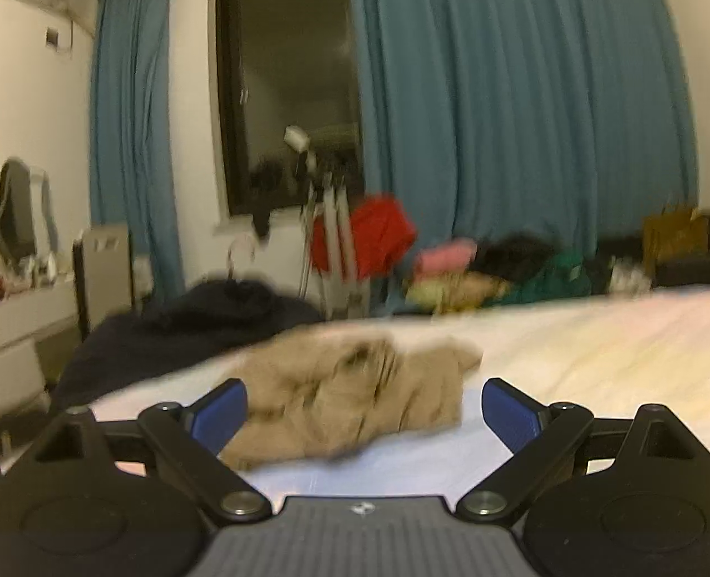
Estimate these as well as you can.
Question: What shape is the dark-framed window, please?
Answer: A tall rectangle

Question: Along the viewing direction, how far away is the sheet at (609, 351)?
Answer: 52.1 cm

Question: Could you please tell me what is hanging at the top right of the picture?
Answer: A blue-green curtain

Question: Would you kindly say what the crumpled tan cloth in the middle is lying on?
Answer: A bed with a pale sheet

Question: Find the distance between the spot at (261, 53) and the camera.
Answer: 181.6 cm

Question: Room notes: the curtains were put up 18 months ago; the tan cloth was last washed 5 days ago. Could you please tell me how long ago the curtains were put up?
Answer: The curtains were put up 18 months ago.

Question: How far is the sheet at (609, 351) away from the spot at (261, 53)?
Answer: 201.3 cm

